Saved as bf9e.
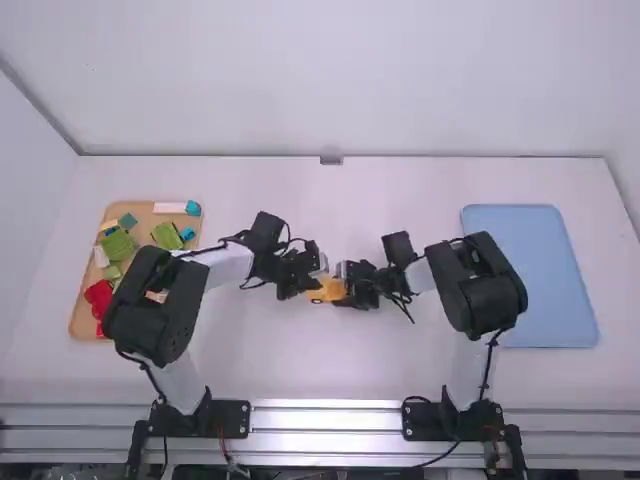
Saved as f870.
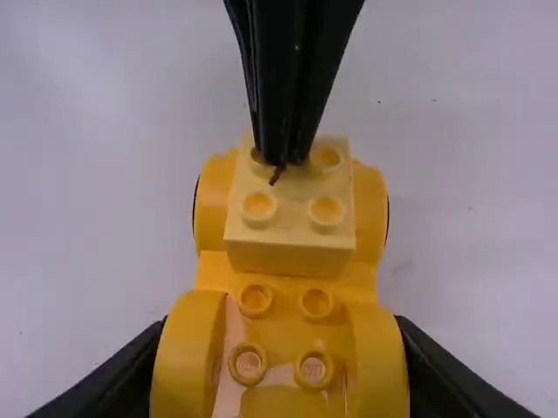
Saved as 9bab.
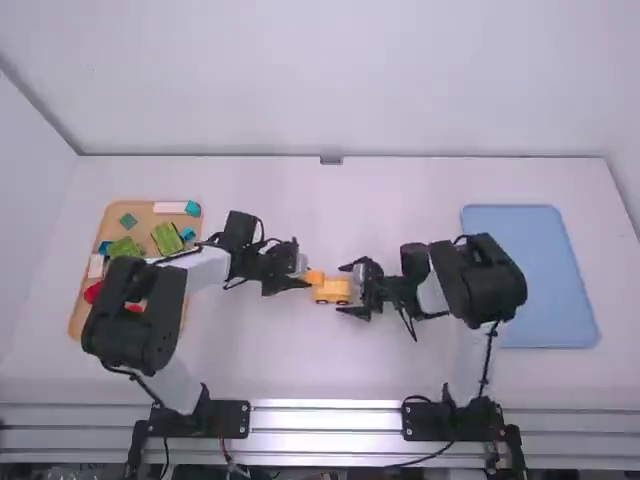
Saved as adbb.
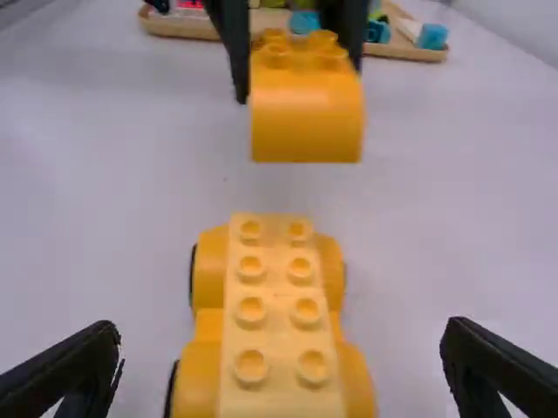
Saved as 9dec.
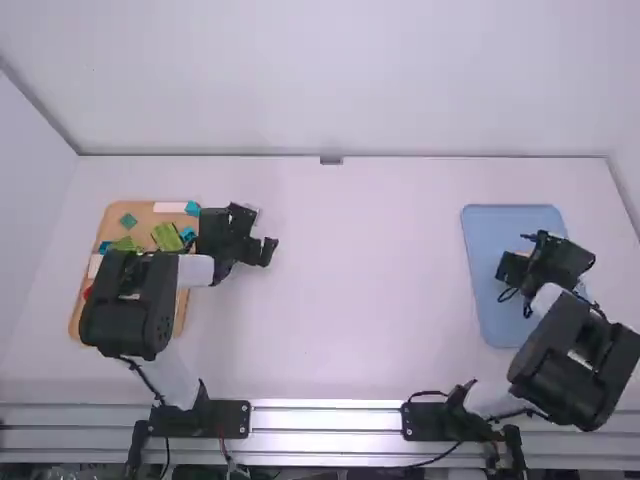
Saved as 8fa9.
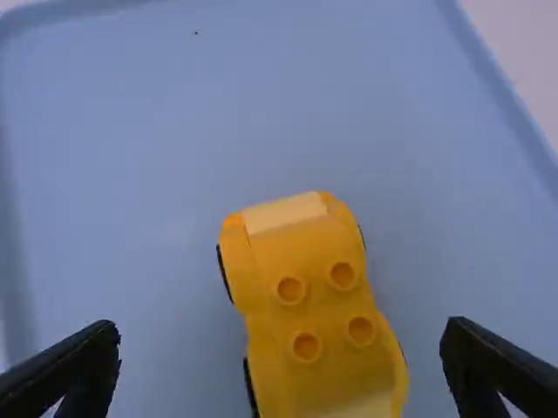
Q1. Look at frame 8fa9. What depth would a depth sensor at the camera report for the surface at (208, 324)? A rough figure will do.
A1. 156 mm

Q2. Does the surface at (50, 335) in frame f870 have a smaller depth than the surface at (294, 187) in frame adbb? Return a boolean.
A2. True

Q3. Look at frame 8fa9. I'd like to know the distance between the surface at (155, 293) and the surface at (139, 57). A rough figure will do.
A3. 136 mm

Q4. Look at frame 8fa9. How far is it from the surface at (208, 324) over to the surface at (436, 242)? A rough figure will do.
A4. 118 mm

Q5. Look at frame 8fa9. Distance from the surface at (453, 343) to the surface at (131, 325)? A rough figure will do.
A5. 131 mm

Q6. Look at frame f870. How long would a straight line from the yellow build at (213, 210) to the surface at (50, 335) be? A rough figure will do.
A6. 67 mm

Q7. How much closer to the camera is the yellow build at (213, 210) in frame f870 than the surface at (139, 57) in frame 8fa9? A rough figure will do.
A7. 103 mm

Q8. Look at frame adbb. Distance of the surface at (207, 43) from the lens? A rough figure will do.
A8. 382 mm

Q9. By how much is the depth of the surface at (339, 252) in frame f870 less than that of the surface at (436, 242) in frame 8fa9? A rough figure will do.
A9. 91 mm

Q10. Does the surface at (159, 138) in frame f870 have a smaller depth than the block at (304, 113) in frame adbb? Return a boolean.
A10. False

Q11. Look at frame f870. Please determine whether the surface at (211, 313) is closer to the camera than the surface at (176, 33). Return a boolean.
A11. True

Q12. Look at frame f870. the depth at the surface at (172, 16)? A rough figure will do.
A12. 205 mm

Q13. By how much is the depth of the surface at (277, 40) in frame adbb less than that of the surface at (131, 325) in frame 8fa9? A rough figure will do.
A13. 43 mm

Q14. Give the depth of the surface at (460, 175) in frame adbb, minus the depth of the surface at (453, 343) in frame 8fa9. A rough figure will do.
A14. 150 mm

